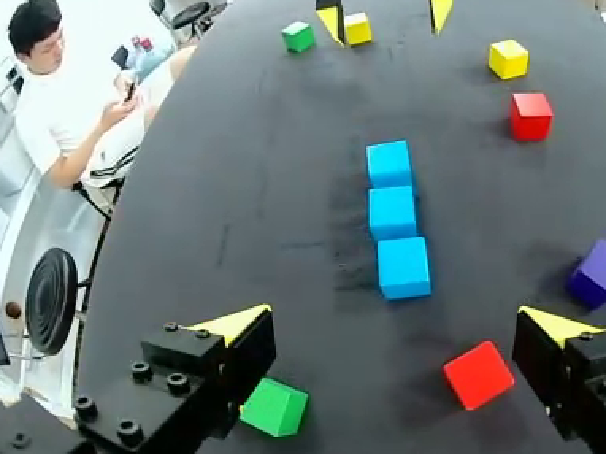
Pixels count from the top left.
- Find the distance between the spot at pixel <180, 86> and the camera. Reply in plain English.
- 47.1 centimetres.
- delta depth the spot at pixel <398, 42> vs the spot at pixel <237, 227>? Reply in plain English.
- 6.4 centimetres.
- The spot at pixel <510, 123> and the spot at pixel <489, 418>: distance? Reply in plain English.
- Straight line: 24.5 centimetres.
- From the spot at pixel <597, 110>, how far is the spot at pixel <546, 208>? Reply in plain English.
- 14.5 centimetres
- Please tell me the depth of the spot at pixel <597, 110> as seen from the camera. Reply in plain English.
- 21.6 centimetres.
- Based on this photo, what's the distance between the spot at pixel <237, 227> and the spot at pixel <398, 42>? Reply in plain English.
- I'd say 29.0 centimetres.
